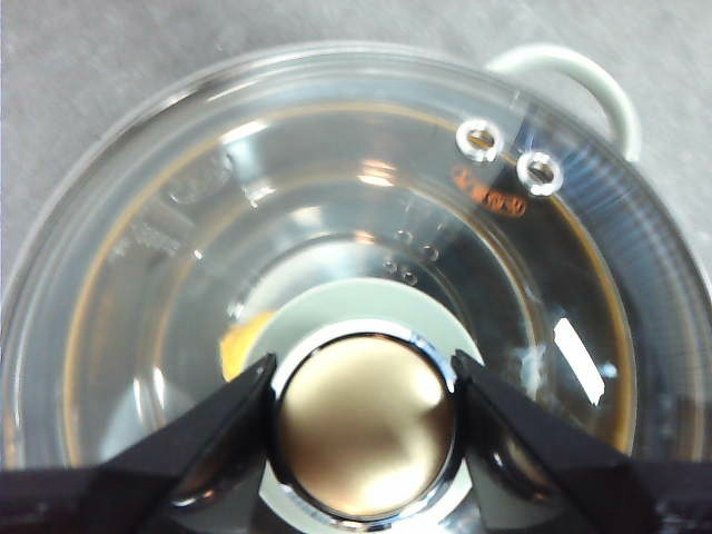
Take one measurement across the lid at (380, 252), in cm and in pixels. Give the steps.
Real size ≈ 22.4 cm
Endpoints: (24, 257), (685, 249)
Size in the image = √((685 − 24)² + (257 − 249)²) = 661 px
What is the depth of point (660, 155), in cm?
33.2
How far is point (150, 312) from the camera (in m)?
0.21
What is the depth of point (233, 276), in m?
0.23
